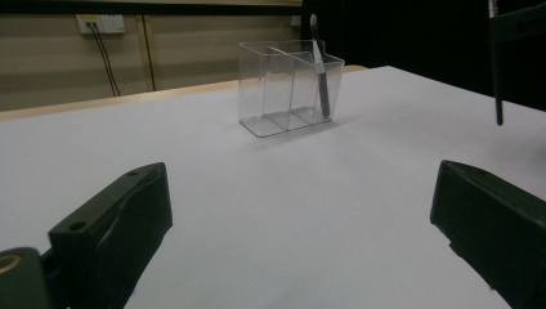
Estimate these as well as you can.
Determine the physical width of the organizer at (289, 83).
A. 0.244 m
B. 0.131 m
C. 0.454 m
B. 0.131 m
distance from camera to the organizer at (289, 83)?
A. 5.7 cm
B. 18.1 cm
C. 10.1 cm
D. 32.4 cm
D. 32.4 cm
